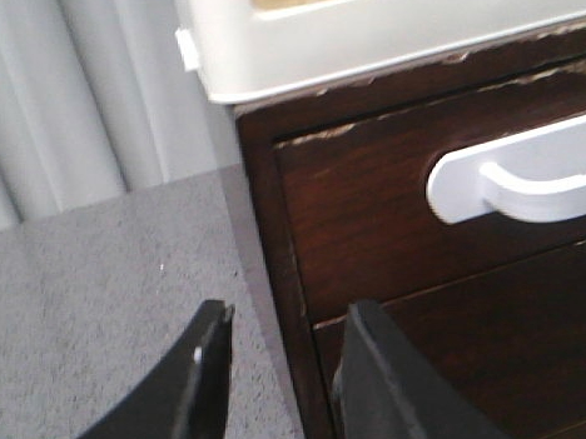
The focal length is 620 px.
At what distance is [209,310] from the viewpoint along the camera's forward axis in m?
0.107

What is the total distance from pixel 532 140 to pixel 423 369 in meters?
0.177

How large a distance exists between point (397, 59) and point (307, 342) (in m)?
0.120

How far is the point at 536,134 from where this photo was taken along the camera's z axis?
242 millimetres

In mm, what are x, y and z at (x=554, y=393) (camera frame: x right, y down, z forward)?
(124, 82, 304)

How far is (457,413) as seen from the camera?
79 millimetres

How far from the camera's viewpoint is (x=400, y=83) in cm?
22.9

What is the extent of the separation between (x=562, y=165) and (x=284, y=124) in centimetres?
11.3

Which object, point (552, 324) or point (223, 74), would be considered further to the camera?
point (552, 324)

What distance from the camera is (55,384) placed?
458 millimetres

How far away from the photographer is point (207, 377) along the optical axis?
9.0cm

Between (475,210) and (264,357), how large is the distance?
0.231 metres

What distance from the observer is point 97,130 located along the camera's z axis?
73.7cm

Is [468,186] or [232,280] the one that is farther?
[232,280]

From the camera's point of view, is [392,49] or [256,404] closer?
[392,49]

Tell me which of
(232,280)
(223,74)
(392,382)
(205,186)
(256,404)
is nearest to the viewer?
(392,382)

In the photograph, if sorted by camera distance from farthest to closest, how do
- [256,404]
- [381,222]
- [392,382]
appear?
[256,404] > [381,222] > [392,382]

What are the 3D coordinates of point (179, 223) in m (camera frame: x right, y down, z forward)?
(-0.121, 0.004, 0.658)

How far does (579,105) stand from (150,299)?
39.1 cm

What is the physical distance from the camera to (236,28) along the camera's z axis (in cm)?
21.6

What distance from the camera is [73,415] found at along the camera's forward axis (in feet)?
1.391

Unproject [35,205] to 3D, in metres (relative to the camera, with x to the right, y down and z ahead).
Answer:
(-0.312, -0.017, 0.751)

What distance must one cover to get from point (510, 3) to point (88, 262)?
49.9 cm
